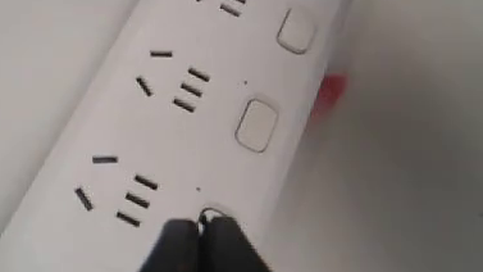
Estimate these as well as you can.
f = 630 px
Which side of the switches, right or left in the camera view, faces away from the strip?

Right

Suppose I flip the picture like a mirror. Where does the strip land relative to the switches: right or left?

Right

